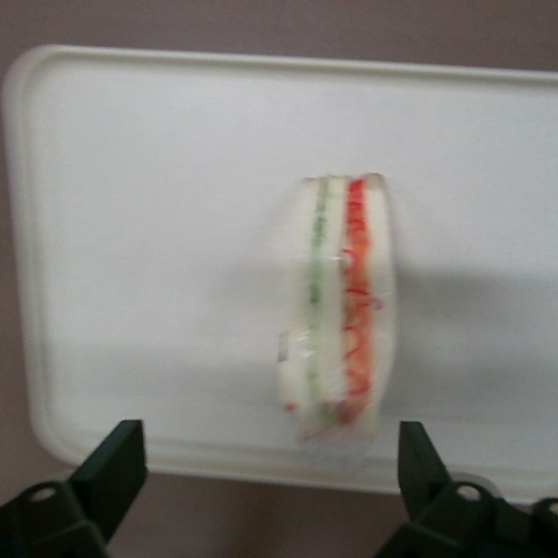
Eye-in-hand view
- In the wrist camera's image, what's the vertical gap between the tray at (x=157, y=163) and the gripper's pointing direction?
- up by 10.6 centimetres
- How far should you strafe to line up with the tray at (x=157, y=163)?
- left by 7.9 centimetres
- Measured only along the gripper's pointing direction, how far away from the fingertips is the tray at (x=157, y=163)?
- 12.9 centimetres
